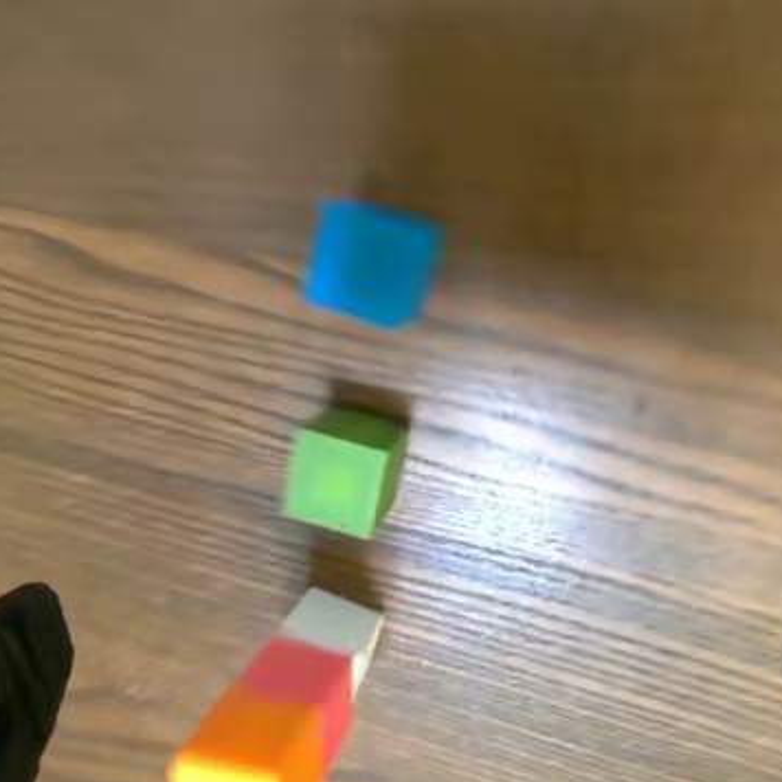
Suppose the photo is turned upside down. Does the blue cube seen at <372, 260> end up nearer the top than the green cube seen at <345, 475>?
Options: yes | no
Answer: no
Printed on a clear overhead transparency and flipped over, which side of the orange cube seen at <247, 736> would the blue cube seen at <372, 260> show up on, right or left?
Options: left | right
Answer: left
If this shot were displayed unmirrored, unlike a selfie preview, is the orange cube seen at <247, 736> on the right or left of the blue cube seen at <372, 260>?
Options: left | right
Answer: left
